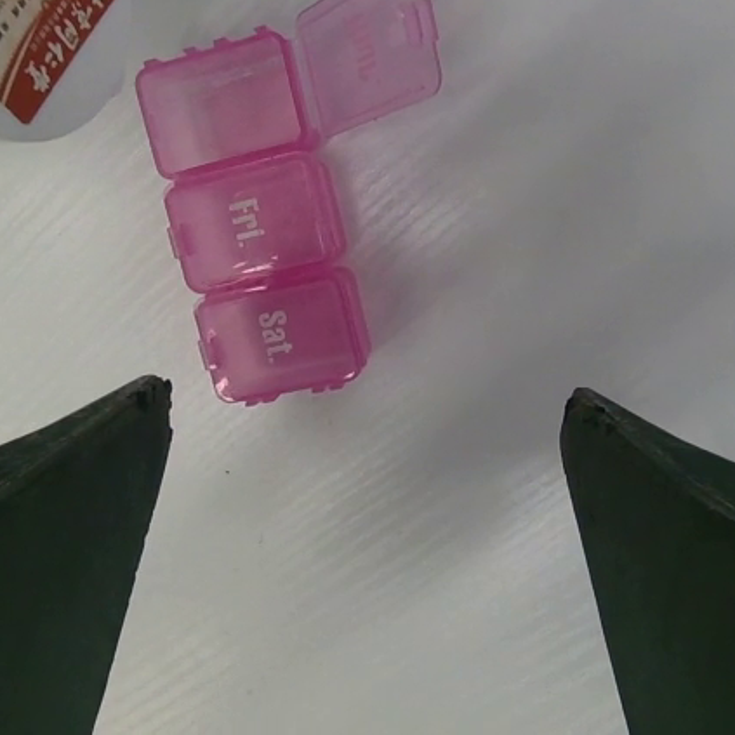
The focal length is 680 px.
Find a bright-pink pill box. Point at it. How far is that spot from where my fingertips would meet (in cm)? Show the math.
Where the fingertips would meet: pixel (361, 399), depth ≈ 14.9 cm
Bright-pink pill box: pixel (238, 113), depth ≈ 15.9 cm
Ahead = object depth - fingertip depth = 15.9 - 14.9 = 1.0 cm
Right of the fingertips ≈ -2.9 cm
Down from the fingertips ≈ -6.5 cm
Distance = √(ahead² + right² + down²) = √(1.0² + (-2.9)² + (-6.5)²) = 7.2 cm
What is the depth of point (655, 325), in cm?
17.3
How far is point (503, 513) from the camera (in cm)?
18.8
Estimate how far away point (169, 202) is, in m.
0.163
